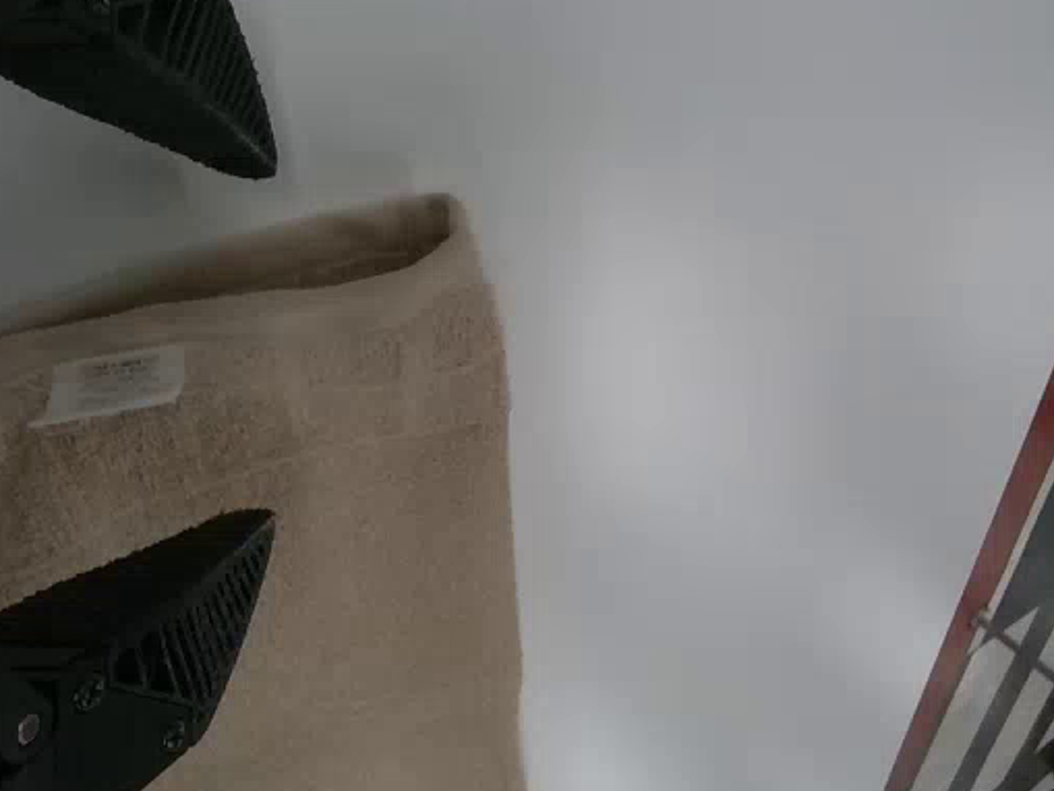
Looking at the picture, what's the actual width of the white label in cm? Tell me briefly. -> Approximately 1.3 cm.
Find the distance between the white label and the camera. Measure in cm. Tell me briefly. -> It's roughly 18.0 cm from the lens.
